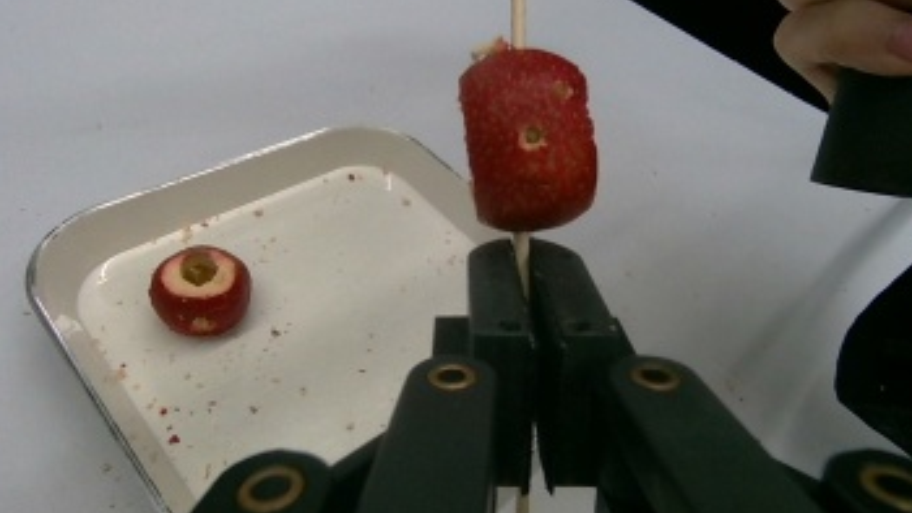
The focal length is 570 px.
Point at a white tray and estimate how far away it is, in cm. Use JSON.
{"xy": [340, 209], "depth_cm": 23.3}
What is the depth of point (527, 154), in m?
0.075
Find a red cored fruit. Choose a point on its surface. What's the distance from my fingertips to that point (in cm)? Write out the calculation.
Where the fingertips would meet: pixel (513, 287), depth ≈ 11.2 cm
Red cored fruit: pixel (201, 277), depth ≈ 17.9 cm
Ahead = object depth - fingertip depth = 17.9 - 11.2 = 6.7 cm
Right of the fingertips ≈ -9.3 cm
Down from the fingertips ≈ 0.1 cm
Straight-line distance = √(ahead² + right² + down²) = √(6.7² + (-9.3)² + 0.1²) = 11.5 cm
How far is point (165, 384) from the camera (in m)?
0.167
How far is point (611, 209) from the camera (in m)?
0.281
